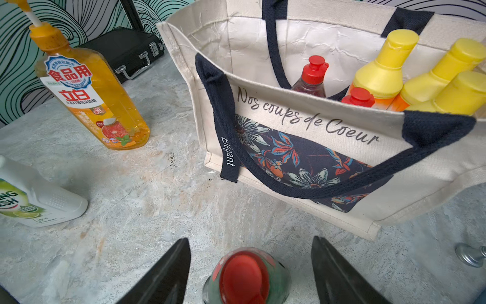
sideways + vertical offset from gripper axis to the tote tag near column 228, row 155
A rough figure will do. 37 millimeters to the left, 58 millimeters down
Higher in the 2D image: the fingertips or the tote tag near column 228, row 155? The tote tag near column 228, row 155
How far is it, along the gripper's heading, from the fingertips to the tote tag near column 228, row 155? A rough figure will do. Approximately 212 millimeters
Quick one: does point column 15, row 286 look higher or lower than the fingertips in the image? Lower
